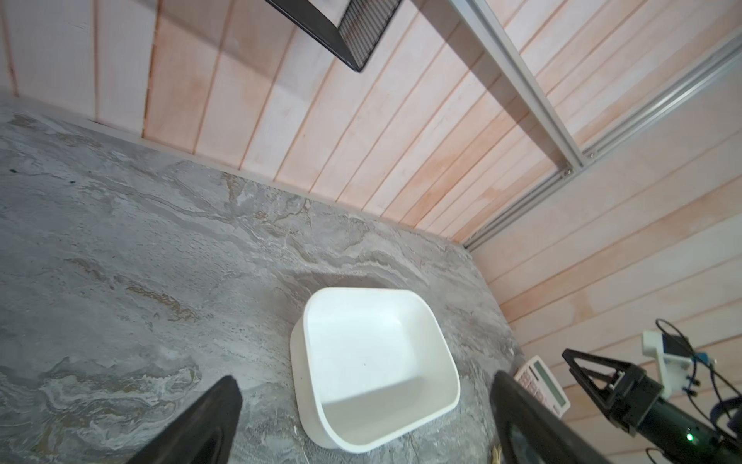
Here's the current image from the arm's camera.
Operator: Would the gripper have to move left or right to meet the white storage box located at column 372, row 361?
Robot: Right.
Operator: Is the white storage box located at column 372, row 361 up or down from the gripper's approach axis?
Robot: Down.
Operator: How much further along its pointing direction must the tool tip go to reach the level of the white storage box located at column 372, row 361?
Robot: 7.8 inches.
